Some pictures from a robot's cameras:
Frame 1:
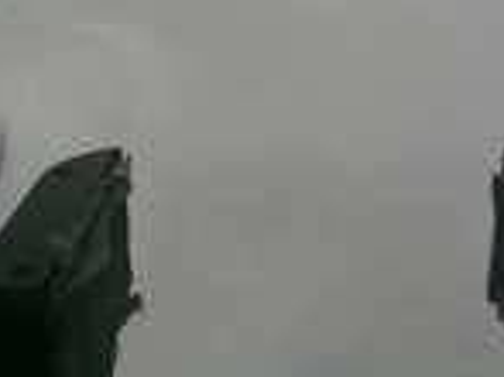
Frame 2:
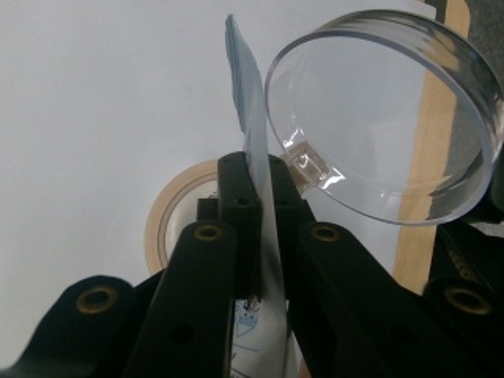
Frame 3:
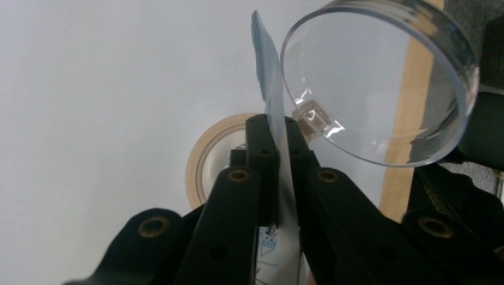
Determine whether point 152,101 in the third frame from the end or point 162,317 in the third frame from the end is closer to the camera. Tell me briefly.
point 162,317 in the third frame from the end
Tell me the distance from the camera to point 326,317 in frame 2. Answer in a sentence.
It's roughly 2.6 in from the lens.
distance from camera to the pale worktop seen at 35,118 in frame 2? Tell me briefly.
9.3 in from the camera.
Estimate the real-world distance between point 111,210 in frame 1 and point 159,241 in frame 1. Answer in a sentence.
That's roughly 2.8 in.
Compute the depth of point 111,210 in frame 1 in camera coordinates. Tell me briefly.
3.5 in or so.
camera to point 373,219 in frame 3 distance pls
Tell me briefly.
Roughly 2.4 in from the viewpoint.
